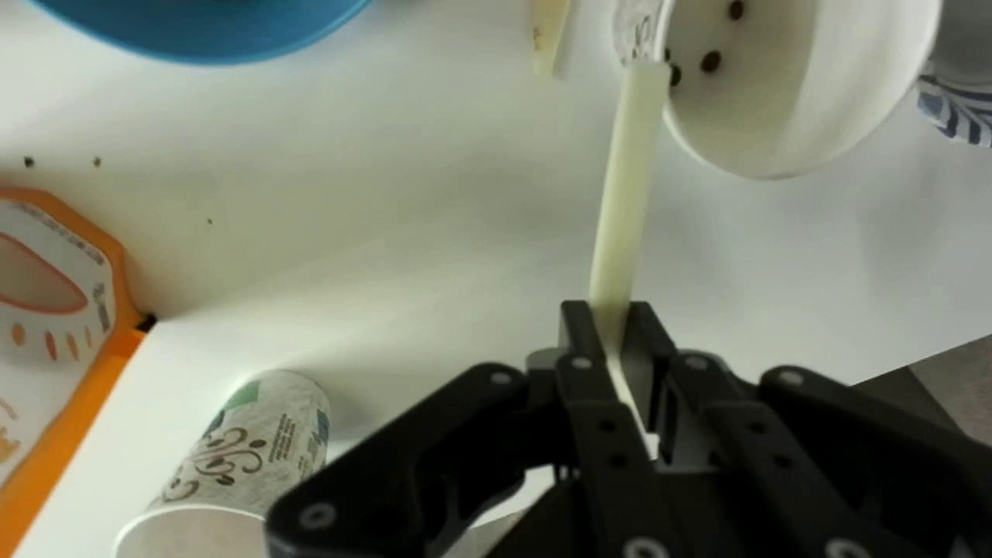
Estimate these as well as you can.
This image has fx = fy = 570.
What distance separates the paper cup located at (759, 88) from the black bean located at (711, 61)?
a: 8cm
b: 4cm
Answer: b: 4cm
